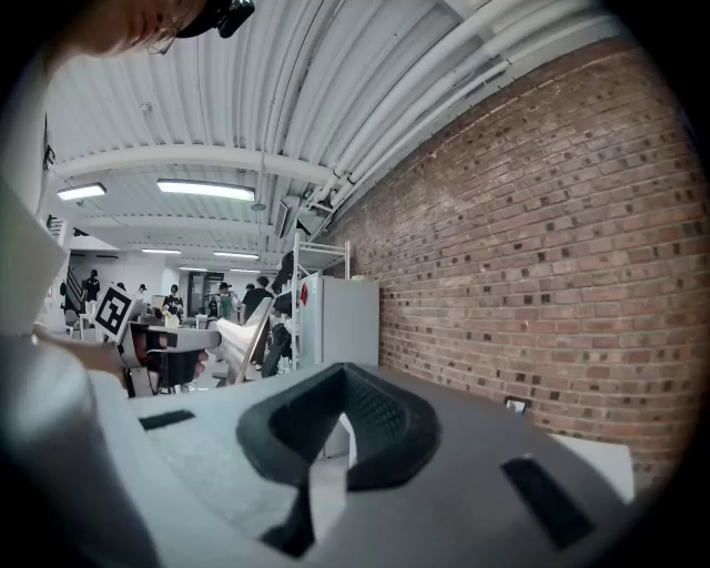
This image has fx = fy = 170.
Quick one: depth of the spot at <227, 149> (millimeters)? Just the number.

1235

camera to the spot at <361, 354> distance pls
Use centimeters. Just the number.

122.9

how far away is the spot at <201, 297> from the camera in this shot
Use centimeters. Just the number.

369.8

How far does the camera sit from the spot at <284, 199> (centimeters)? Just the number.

212.2

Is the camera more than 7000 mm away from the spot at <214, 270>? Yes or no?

No.

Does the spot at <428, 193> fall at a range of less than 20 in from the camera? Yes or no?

No.

